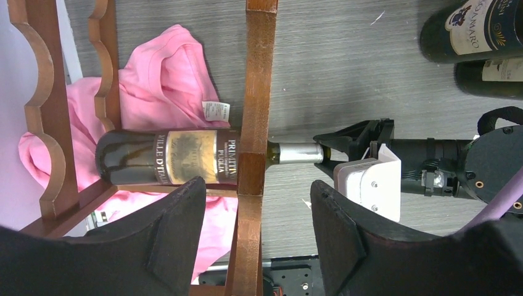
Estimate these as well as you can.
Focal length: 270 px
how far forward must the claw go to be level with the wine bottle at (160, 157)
about 0.12 meters
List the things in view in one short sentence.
There are dark bottles, a wooden rack, a pink cloth, a robot gripper and part of another robot arm on a grey surface.
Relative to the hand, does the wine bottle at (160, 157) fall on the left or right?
left
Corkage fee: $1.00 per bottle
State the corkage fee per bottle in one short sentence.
The corkage fee is $1.00 per bottle.
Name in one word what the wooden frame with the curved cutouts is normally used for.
Storage
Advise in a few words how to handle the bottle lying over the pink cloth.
Grip firmly and avoid dropping it.
